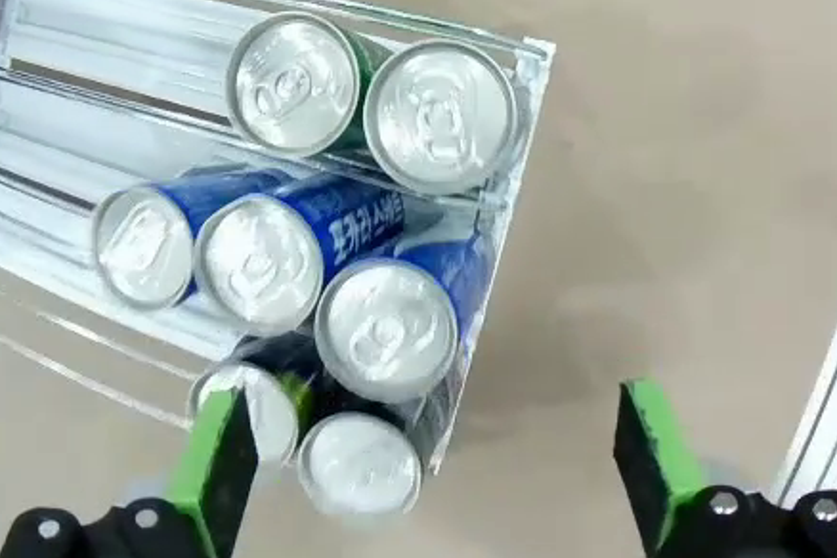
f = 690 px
**A person stands in front of the camera, facing it. Which of their hands, left or right, is farther from the blue-and-white can at 270,253?
(A) right (B) left**
B

**If a hand at the photo's centre reaches for the blue-and-white can at 270,253, does it go left or right?
(A) left (B) right**
A

